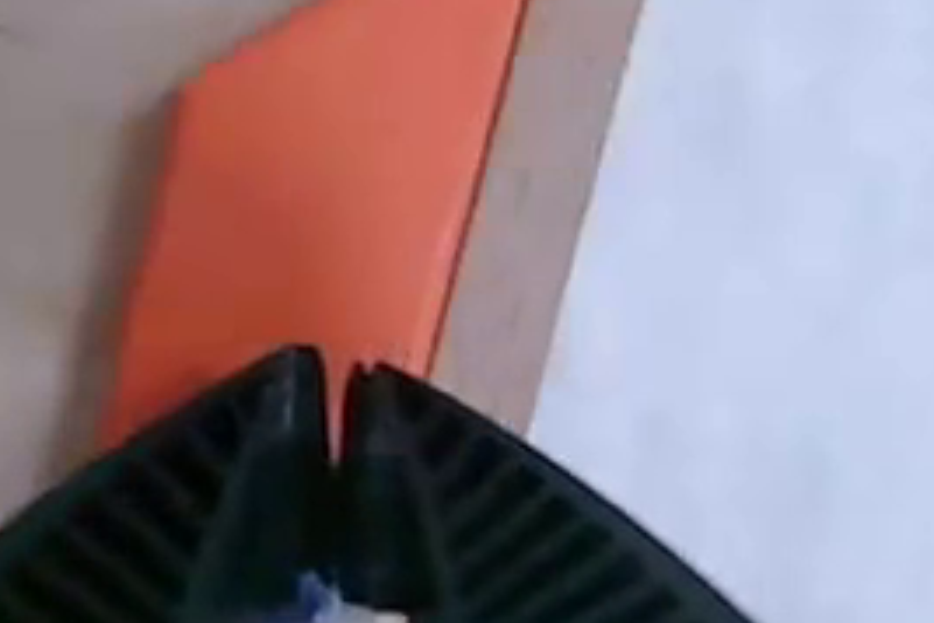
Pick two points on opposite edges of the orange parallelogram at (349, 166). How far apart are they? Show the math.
Physical size ≈ 2.4 cm
Endpoints: (171, 120), (472, 198)
Size in the image = √((472 − 171)² + (198 − 120)²) = 311 px
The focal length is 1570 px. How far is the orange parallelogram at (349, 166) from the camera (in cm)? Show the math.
Depth = focal length × physical size / size in the image = 1570 × 2.4 / 311 = 12.1 cm
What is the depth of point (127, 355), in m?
0.122
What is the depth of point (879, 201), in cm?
13.5
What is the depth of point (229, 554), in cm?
10.4
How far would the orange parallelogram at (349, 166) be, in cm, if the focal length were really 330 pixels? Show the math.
Depth = focal length × physical size / size in the image = 330 × 2.4 / 311 = 2.5 cm
